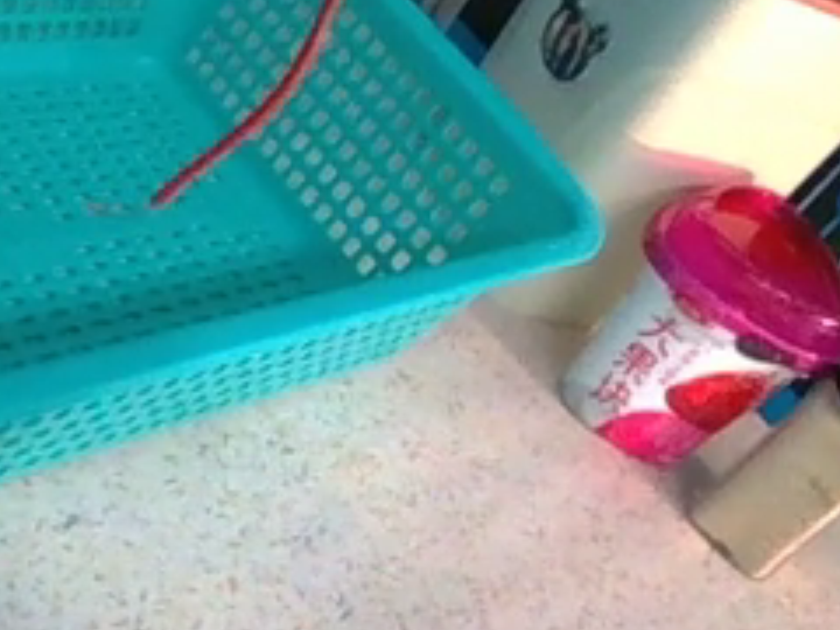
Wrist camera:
Pushing the knife block at x=687, y=47 from its left side in the image, would it travel toward the edge or the middle of the photo?
Answer:
the edge
Scrolling through this picture from its upper end, which of the pink-lidded cup at x=740, y=306 or the knife block at x=687, y=47 do you come across first?
Answer:
the knife block
If the picture loses rows of pixels from its bottom, does the pink-lidded cup at x=740, y=306 outlast the knife block at x=687, y=47?
Answer:
no
